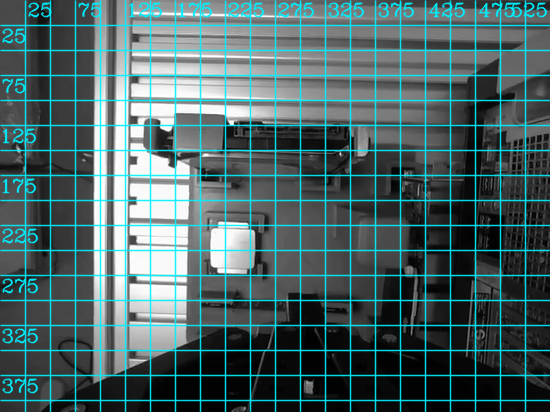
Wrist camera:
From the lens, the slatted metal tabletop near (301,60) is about 33 centimeters away.
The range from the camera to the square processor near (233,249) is 32 centimeters.
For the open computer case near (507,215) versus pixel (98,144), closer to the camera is the open computer case near (507,215).
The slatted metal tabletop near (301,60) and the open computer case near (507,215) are 23 centimeters apart.
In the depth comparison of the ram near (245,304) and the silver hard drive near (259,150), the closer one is the silver hard drive.
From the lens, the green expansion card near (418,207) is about 26 centimeters away.
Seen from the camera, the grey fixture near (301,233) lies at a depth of 33 centimeters.
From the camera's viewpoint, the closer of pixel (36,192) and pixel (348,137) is pixel (348,137).
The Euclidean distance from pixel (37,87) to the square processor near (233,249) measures 119 centimeters.
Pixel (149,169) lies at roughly 34 centimeters from the camera.
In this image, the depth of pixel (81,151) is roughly 120 centimeters.
